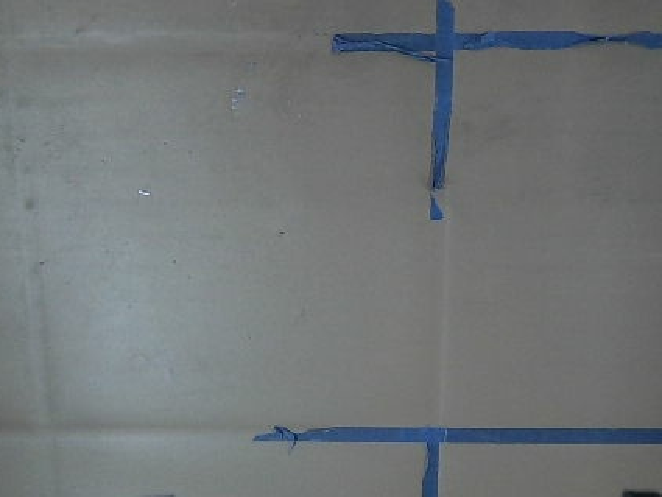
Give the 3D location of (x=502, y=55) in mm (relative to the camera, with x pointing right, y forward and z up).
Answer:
(97, 410, 110)

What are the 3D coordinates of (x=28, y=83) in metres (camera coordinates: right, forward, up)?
(-0.175, 0.422, 0.096)

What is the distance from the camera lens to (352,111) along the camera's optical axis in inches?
16.52

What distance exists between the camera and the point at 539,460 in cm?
46.2

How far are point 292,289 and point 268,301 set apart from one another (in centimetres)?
1.7

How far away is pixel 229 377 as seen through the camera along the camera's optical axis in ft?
1.499

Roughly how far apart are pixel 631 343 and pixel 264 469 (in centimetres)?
24.5

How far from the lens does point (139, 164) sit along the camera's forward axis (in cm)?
43.0

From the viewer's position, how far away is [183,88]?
1.377 ft

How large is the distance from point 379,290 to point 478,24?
16.5cm

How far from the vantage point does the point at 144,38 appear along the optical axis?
1.360ft

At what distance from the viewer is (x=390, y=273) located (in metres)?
0.439

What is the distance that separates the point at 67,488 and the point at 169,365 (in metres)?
0.112

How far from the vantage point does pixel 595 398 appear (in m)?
0.452

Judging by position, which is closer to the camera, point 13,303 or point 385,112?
point 385,112

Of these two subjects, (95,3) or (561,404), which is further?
(561,404)

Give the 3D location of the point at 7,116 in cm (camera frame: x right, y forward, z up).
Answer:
(-18.9, 42.6, 7.7)

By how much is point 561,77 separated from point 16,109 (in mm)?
316

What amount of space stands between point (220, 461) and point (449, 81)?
277 millimetres

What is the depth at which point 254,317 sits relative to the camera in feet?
1.469

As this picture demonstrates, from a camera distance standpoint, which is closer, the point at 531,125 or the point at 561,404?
the point at 531,125
